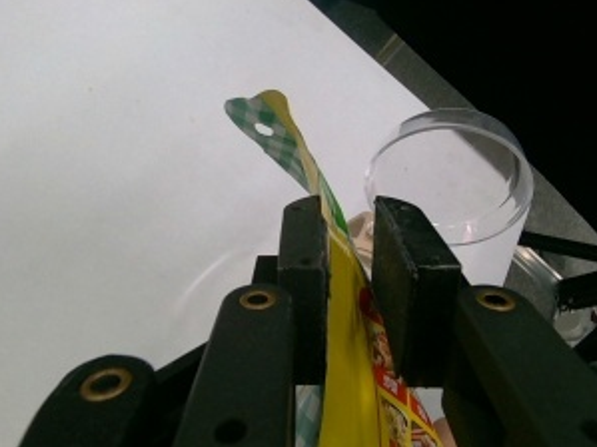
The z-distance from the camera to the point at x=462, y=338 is 71 millimetres.
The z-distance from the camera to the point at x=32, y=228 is 265 millimetres.
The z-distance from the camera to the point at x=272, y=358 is 61 millimetres.
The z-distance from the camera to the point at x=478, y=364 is 65 millimetres.
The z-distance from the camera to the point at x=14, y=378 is 236 millimetres.
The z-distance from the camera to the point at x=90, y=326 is 259 millimetres.
